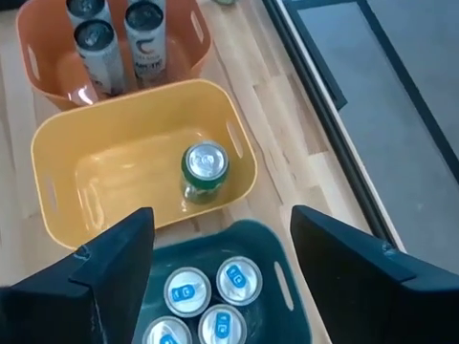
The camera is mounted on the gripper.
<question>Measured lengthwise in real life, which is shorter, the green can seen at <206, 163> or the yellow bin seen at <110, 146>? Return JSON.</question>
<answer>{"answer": "green can"}</answer>
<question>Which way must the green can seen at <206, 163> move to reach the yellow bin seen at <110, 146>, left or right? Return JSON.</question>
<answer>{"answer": "left"}</answer>
